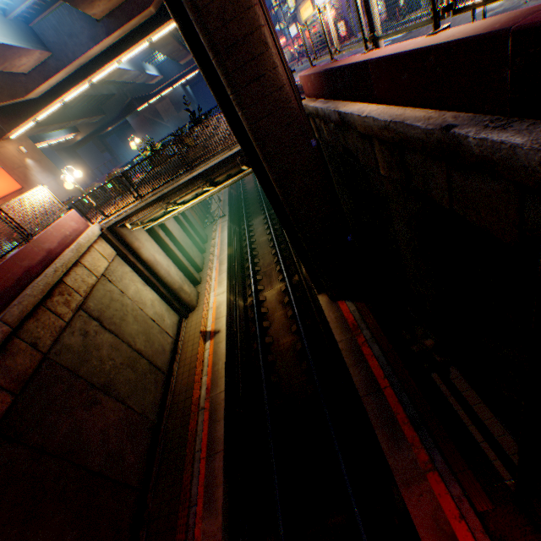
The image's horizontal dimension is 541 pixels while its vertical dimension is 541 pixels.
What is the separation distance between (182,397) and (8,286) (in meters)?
6.71

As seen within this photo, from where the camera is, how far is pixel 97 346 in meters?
9.08

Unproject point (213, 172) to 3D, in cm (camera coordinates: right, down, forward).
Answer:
(-235, -405, 1112)

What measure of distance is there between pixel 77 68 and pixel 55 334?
17931 mm

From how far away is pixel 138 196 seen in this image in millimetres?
11391

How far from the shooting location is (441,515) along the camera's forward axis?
5.31 m

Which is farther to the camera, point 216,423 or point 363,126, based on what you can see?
point 216,423

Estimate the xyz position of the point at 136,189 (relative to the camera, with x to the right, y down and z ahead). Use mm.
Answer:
(-5487, -3306, 11078)

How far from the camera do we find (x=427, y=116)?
3793 millimetres

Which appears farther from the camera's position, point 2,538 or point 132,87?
point 132,87

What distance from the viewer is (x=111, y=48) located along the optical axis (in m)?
16.8

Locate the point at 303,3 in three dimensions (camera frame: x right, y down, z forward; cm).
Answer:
(417, -3417, 3466)

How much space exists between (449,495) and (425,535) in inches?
34.2

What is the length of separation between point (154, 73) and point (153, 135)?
1966 cm

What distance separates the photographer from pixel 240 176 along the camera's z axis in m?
13.1

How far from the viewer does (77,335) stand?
857cm

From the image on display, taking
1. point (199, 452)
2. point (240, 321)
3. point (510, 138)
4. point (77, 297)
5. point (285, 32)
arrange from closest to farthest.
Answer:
1. point (510, 138)
2. point (199, 452)
3. point (77, 297)
4. point (240, 321)
5. point (285, 32)

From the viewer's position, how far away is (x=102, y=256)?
1115 cm

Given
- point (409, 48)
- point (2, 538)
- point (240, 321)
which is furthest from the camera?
point (240, 321)

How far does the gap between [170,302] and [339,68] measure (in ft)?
39.6

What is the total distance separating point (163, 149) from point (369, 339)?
10184 millimetres

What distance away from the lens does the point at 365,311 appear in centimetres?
966

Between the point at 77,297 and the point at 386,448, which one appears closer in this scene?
the point at 386,448
